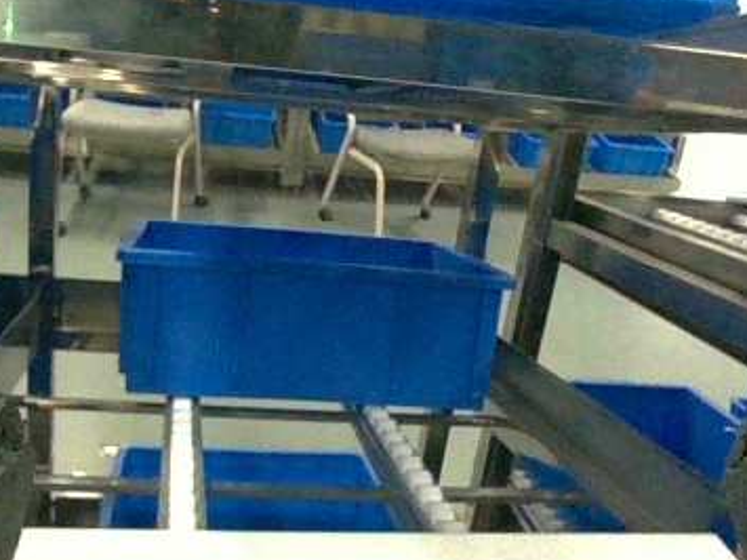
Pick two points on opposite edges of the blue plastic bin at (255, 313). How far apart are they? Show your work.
True span ≈ 44.8 cm
Opposite edges: (123, 304), (492, 331)
Apparent span = √((492 − 123)² + (331 − 304)²) = 370 px
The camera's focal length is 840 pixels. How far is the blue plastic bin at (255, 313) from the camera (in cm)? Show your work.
Distance from the camera = focal length × true span ÷ apparent span = 840 × 44.8 ÷ 370 = 101.7 cm
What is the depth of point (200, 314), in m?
0.98
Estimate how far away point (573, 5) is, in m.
0.48
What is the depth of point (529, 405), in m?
1.07
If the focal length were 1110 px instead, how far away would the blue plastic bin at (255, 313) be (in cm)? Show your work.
Distance from the camera = focal length × true span ÷ apparent span = 1110 × 44.8 ÷ 370 = 134.4 cm
